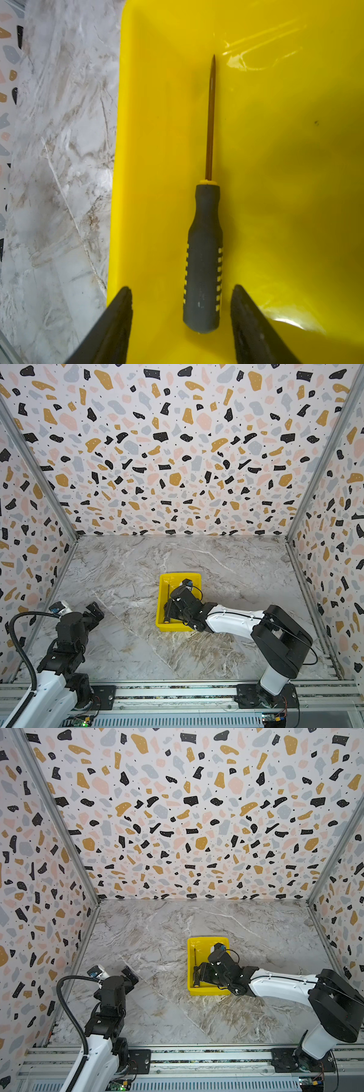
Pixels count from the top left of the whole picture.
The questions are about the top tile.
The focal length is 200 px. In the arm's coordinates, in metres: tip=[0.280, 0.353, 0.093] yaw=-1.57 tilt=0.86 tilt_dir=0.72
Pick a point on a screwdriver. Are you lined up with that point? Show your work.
Screwdriver: at (204, 251)
Where the gripper would land if lowered straight down: (221, 273)
Offset right in the image ≈ -0.008 m
Offset up in the image ≈ 0.012 m
Image right, in the arm's axes = (cos(yaw), sin(yaw)) = (cos(-1.57), sin(-1.57)) = (0.001, -1.000)
Image up, in the arm's axes = (-sin(yaw), cos(yaw)) = (1.000, 0.001)
Move = offset right × image right + offset up × image up = -0.008 × (0.001, -1.000) + 0.012 × (1.000, 0.001) = (0.012, 0.008) m
New position = tip + move = (0.280, 0.353) + (0.012, 0.008) = (0.292, 0.361) m
Distance to move = √(0.012² + 0.008²) = 0.014 m
Lined up (within 0.02 m)? 0.014 < 0.02, so yes
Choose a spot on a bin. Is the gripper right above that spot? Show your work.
Bin: at (336, 158)
Where the gripper would land if lowered straight down: (221, 273)
Offset right in the image ≈ 0.063 m
Offset up in the image ≈ 0.064 m
Image right, in the arm's axes = (cos(yaw), sin(yaw)) = (cos(-1.57), sin(-1.57)) = (0.001, -1.000)
Image up, in the arm's axes = (-sin(yaw), cos(yaw)) = (1.000, 0.001)
Move = offset right × image right + offset up × image up = 0.063 × (0.001, -1.000) + 0.064 × (1.000, 0.001) = (0.064, -0.063) m
New position = tip + move = (0.280, 0.353) + (0.064, -0.063) = (0.344, 0.290) m
Distance to move = √(0.064² + (-0.063)²) = 0.090 m
Lined up (within 0.02 m)? 0.090 ≥ 0.02, so no
